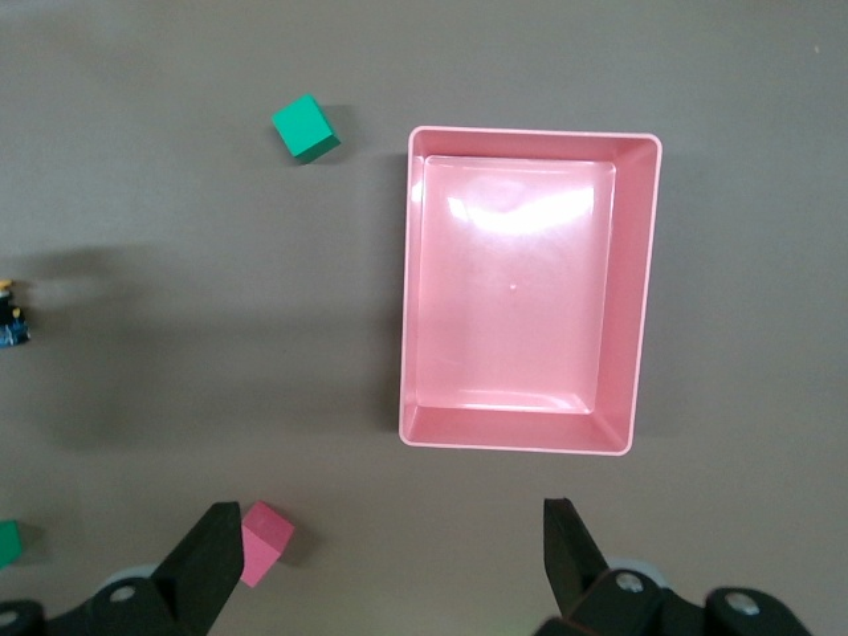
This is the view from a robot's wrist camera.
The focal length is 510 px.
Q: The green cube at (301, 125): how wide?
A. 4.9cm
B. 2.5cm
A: A
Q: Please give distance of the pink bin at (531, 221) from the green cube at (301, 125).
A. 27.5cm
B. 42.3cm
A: A
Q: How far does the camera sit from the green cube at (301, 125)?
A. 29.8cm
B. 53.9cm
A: B
